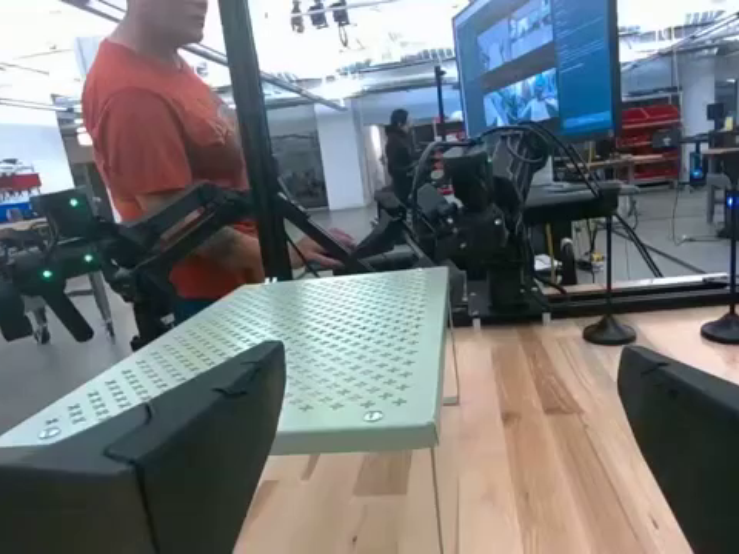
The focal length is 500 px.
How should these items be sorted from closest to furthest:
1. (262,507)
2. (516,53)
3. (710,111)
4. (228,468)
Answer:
(228,468) → (262,507) → (516,53) → (710,111)

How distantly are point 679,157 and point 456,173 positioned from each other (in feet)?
16.835

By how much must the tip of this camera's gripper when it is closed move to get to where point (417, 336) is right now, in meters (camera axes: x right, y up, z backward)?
(0.014, -0.021, -0.226)

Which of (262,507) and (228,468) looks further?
(262,507)

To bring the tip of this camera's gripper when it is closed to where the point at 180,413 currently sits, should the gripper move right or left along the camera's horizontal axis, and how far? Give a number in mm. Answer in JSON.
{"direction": "left", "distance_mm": 45}

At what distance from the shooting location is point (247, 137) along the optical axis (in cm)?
75.7

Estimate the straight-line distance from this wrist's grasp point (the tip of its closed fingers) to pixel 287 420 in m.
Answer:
0.158

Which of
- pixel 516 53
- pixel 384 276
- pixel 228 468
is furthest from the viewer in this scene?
pixel 516 53

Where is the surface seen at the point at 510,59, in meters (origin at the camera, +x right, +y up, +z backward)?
(0.355, 0.548, -1.232)

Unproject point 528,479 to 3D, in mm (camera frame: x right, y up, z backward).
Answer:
(133, -168, -406)

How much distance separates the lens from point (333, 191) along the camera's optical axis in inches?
194.73

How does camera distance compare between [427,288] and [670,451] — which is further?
[427,288]

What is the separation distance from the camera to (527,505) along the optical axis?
376 millimetres

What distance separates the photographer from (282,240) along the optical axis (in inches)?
31.77

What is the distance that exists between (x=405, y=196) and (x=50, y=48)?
16.795 ft

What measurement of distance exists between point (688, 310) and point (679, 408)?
2.485ft

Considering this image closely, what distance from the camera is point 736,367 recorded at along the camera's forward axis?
1.734 feet

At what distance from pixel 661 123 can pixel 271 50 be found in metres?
3.829

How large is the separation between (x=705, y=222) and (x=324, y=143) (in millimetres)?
3826

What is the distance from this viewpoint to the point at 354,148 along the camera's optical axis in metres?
4.895

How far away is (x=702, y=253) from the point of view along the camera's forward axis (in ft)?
13.195

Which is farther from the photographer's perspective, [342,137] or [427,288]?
[342,137]

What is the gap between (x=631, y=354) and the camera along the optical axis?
0.100m

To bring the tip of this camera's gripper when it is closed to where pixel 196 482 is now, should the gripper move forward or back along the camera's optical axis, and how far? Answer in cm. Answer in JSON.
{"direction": "back", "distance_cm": 3.5}

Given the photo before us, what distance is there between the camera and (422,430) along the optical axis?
22.5cm

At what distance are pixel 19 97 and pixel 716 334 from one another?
5688mm

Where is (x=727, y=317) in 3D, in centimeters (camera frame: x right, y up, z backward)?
(47.1, -5.4, -62.0)
